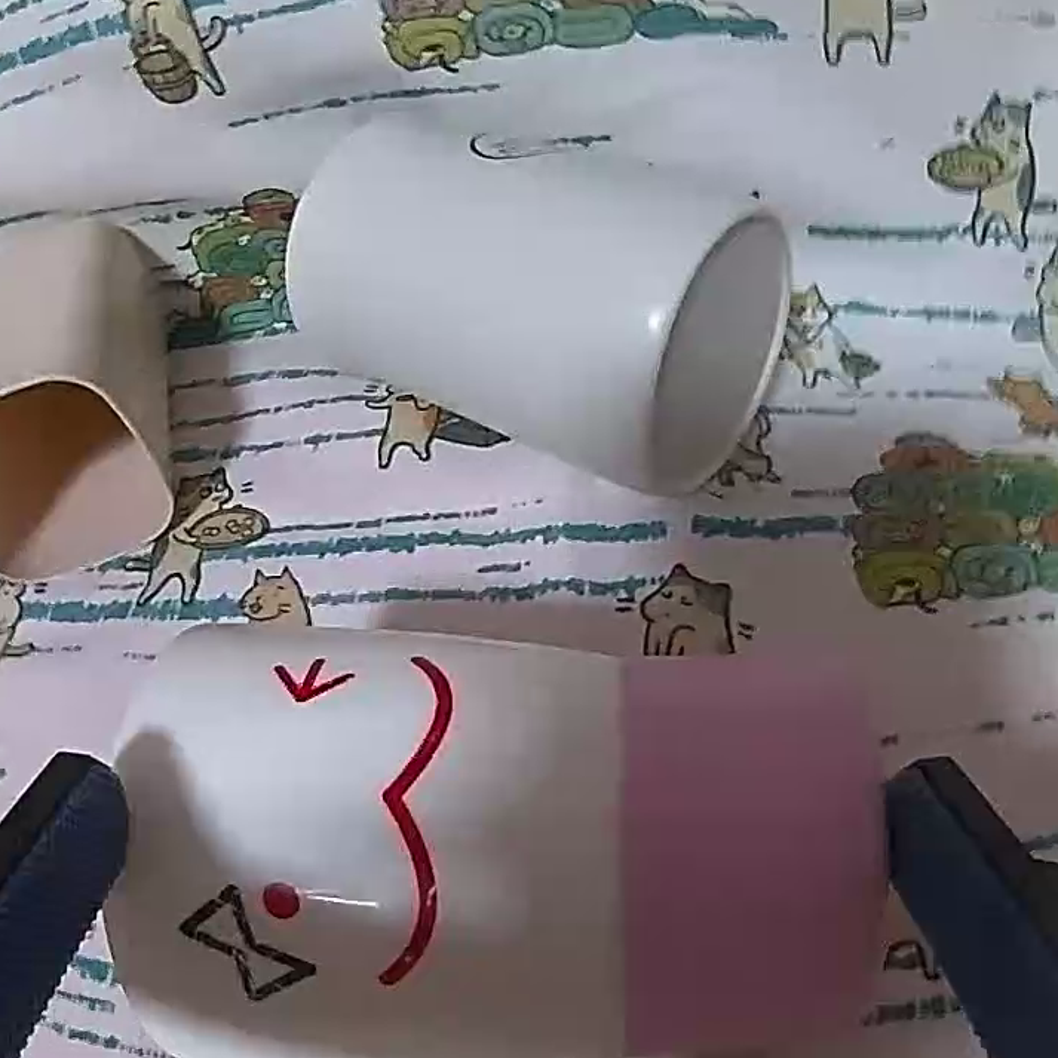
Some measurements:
How long is the white cup at (600,312) please? No need to be exact. 130 millimetres, roughly.
Find the distance between the beige square cup at (40,459) and the white cup at (600,312). No need to be exact. About 195 millimetres, straight-line.
What's the white cup at (600,312)'s width? No need to be exact. I'd estimate 69 millimetres.
From where this photo was taken, how far away is the white cup at (600,312)? No need to be exact. Roughly 189 millimetres from the viewpoint.
